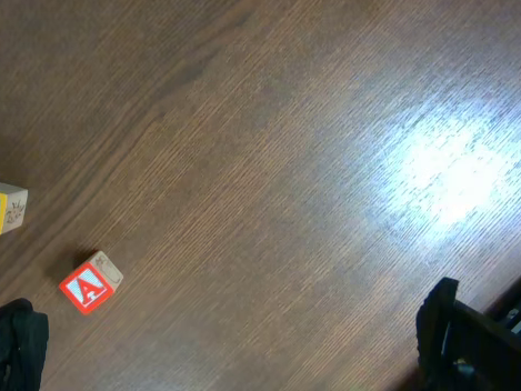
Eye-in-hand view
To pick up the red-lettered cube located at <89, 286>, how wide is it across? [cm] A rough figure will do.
4 cm
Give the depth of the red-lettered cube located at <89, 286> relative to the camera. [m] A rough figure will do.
0.26 m
